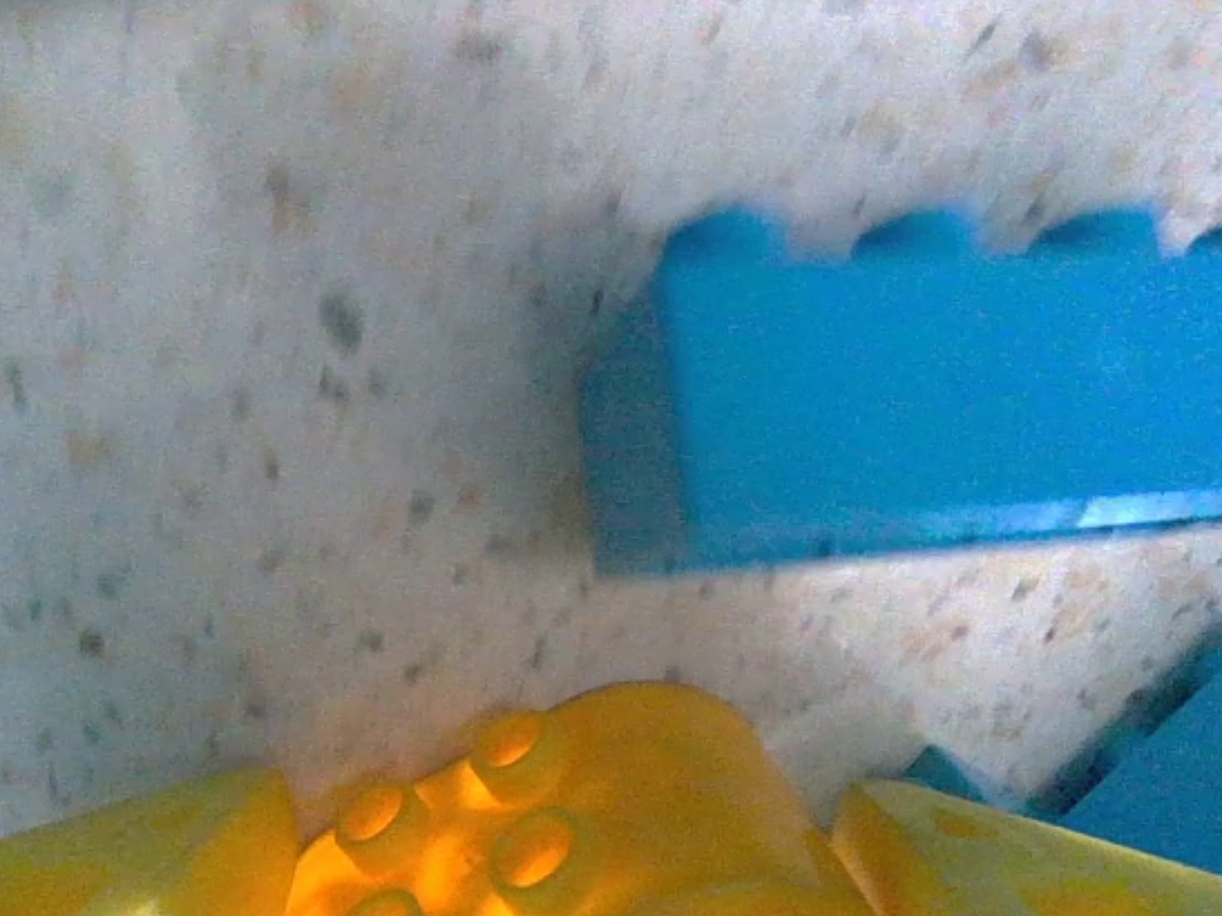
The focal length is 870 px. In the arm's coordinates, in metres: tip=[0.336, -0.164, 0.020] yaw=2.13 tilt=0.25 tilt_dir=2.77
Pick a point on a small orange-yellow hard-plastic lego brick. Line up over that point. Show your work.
Small orange-yellow hard-plastic lego brick: pixel (617, 872)
Going straight down, the gripper lands at: (561, 823)
Gap right in the picture: about 0.001 m
Gap up in the picture: about 0.010 m (as if seen from straight overhead; perspective puts the point's pixel below the landing spot)
Picture right, in the arm's axes = (cos(yaw), sin(yaw)) = (cos(2.13), sin(2.13)) = (-0.531, 0.848)
Picture up, in the arm's axes = (-sin(yaw), cos(yaw)) = (-0.848, -0.531)
Move = gap right * picture right + gap up * picture up = 0.001 * (-0.531, 0.848) + 0.010 * (-0.848, -0.531) = (-0.009, -0.004) m
New position = tip + move = (0.336, -0.164) + (-0.009, -0.004) = (0.327, -0.168) m
Length of the move = sqrt((-0.009)^2 + (-0.004)^2) = 0.010 m
Lined up before moving (within 0.02 m)? 0.010 < 0.02, so yes
